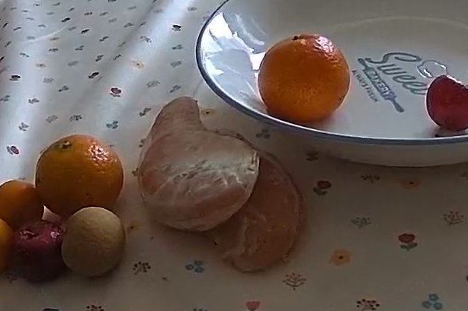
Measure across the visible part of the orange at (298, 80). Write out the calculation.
Actual size ≈ 4.2 cm
Edges: (261, 95), (346, 62)
Apparent size = √((346 − 261)² + (95 − 62)²) = 91 px
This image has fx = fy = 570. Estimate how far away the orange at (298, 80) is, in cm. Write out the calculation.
Distance = focal length × actual size / apparent size = 570 × 4.2 / 91 = 26.3 cm
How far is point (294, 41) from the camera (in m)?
0.25
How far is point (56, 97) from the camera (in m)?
0.36
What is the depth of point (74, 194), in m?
0.24
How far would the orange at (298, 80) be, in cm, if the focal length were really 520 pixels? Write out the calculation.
Distance = focal length × actual size / apparent size = 520 × 4.2 / 91 = 24.0 cm
